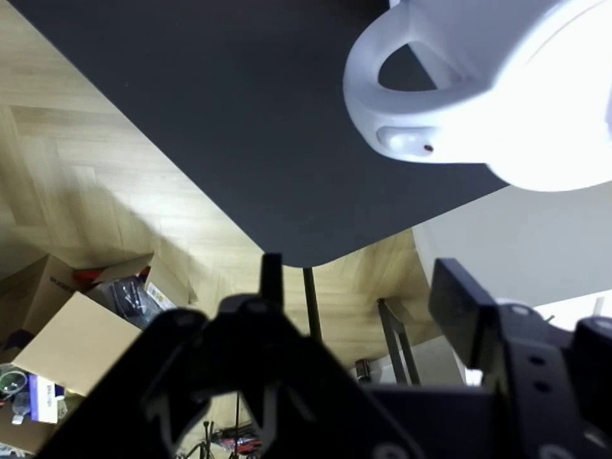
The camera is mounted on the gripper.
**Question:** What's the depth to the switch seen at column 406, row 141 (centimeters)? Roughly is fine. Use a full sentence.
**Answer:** The switch seen at column 406, row 141 sits 25 cm from the camera.

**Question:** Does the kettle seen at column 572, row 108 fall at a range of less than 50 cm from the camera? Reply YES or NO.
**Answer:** YES

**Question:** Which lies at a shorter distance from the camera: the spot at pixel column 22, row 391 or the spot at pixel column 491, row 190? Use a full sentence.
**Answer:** For the spot at pixel column 22, row 391 versus the spot at pixel column 491, row 190, closer to the camera is the spot at pixel column 491, row 190.

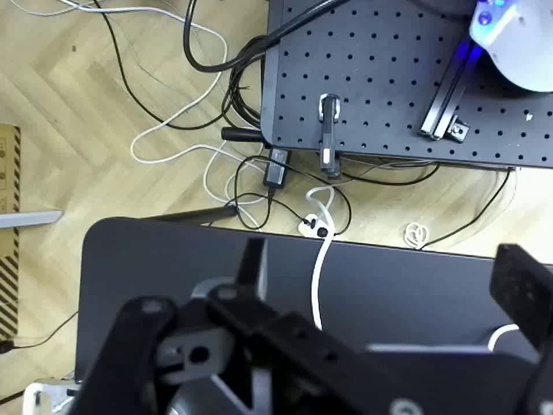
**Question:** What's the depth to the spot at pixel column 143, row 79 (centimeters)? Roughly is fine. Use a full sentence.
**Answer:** The spot at pixel column 143, row 79 sits 145 cm from the camera.

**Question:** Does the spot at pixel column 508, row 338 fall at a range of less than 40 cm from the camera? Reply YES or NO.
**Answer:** NO

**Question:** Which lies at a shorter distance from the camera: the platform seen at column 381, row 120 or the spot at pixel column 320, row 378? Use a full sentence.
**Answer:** For the platform seen at column 381, row 120 versus the spot at pixel column 320, row 378, closer to the camera is the spot at pixel column 320, row 378.

